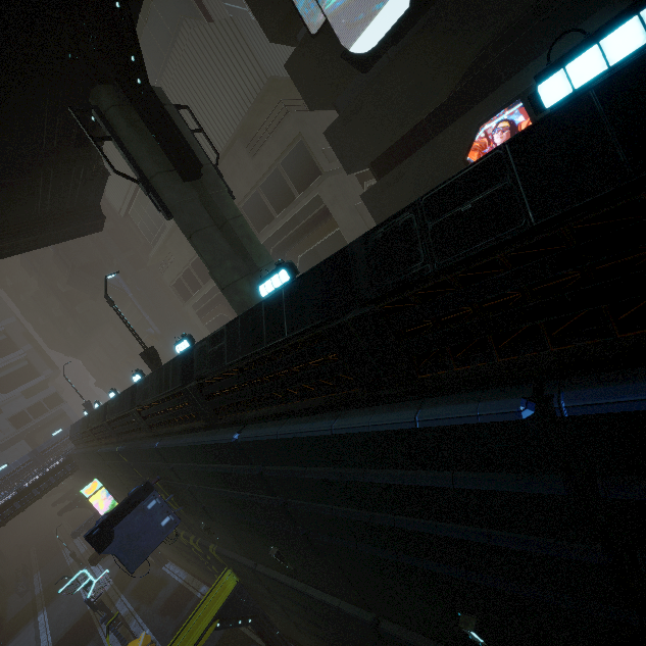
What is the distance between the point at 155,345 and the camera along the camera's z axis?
44.2 m

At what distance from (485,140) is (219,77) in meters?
17.7

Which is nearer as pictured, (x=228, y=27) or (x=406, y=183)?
(x=406, y=183)

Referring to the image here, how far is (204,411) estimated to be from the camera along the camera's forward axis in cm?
873

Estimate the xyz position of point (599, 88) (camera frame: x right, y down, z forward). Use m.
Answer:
(2.19, -1.86, 2.58)

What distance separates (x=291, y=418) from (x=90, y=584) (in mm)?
23267

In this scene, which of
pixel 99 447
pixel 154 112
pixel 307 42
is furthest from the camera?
pixel 99 447

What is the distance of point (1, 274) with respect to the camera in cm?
6176

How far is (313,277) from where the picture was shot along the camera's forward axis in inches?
200

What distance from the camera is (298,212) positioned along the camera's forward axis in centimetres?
2198

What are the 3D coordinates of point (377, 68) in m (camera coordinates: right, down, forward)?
(2.12, -9.99, 12.81)

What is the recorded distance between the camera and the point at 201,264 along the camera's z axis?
3113 centimetres

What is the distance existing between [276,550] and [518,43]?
17.6 m

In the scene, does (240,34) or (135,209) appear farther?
(135,209)

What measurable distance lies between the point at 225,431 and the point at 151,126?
8.57 meters

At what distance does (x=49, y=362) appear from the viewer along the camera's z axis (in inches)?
2574

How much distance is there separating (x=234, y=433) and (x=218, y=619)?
12.0 m

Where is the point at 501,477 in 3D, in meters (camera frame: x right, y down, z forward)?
(2.01, 1.74, 3.69)

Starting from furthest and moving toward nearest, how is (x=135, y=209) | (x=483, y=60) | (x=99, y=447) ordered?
(x=135, y=209)
(x=99, y=447)
(x=483, y=60)

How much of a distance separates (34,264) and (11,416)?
98.5 feet

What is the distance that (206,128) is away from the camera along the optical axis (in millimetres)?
22758

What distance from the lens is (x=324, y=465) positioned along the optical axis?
5545 millimetres

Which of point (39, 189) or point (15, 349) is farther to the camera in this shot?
point (15, 349)
